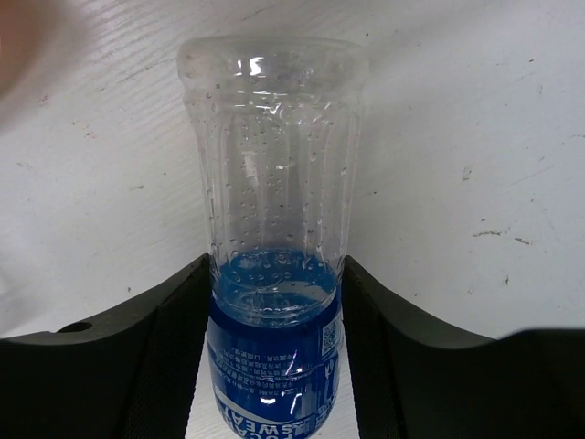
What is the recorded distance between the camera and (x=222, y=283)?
0.14 metres

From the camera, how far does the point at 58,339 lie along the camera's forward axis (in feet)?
0.21

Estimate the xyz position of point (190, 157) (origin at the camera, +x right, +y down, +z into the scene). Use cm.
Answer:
(-4.7, -3.1, 16.6)

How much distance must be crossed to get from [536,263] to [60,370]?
233 mm

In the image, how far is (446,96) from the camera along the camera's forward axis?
163 millimetres

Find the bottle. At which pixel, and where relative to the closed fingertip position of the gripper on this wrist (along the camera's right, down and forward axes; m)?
[272, 182], offset (-0.003, -0.036, 0.015)

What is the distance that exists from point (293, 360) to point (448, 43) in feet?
0.48

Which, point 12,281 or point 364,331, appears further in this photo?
point 12,281

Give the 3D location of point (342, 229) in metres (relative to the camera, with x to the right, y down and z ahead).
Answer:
(0.025, 0.002, 0.184)

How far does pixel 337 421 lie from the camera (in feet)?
0.81

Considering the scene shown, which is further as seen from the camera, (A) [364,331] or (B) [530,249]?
(B) [530,249]

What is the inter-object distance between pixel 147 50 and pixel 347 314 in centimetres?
13.2

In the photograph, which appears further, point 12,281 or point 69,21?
point 12,281

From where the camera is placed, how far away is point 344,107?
16.0 cm

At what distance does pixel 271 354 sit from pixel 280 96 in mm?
105

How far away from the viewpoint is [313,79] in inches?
6.00

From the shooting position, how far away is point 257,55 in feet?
0.49

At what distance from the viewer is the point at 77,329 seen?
73 mm
